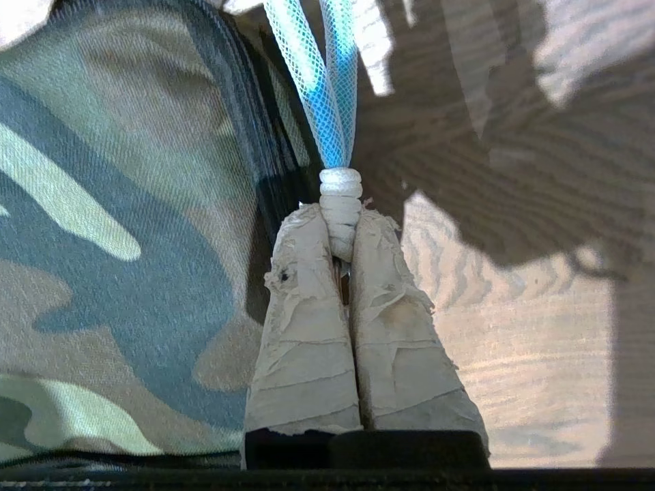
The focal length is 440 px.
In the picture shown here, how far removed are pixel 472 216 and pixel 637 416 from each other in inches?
9.84

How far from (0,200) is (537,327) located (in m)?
0.37

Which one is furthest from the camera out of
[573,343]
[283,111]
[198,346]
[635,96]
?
[573,343]

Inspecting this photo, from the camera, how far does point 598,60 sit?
273 mm

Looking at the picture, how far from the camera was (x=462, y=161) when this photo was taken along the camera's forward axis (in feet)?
1.01

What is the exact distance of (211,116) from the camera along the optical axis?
0.12 m

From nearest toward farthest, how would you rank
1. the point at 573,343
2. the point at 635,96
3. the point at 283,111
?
1. the point at 283,111
2. the point at 635,96
3. the point at 573,343

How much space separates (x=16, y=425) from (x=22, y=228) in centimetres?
11.5

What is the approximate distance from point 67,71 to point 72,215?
0.04 metres

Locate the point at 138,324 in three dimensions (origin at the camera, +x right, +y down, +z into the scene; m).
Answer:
(-0.069, 0.029, 0.155)

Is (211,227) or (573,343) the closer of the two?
(211,227)

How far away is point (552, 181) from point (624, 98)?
62 mm

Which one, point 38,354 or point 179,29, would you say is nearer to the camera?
point 179,29

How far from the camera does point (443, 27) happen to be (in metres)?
0.27

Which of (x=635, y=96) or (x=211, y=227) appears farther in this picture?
(x=635, y=96)

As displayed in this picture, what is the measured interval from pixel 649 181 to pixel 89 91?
0.34m

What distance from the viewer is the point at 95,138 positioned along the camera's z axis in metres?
0.12

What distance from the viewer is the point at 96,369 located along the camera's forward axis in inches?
6.77

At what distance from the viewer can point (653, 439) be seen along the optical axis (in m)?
0.41

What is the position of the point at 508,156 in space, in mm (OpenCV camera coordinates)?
(121, -60, 304)

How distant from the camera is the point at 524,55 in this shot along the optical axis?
275mm

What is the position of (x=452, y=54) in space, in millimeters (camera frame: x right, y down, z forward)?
(77, -118, 277)

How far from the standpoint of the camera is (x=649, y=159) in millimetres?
298
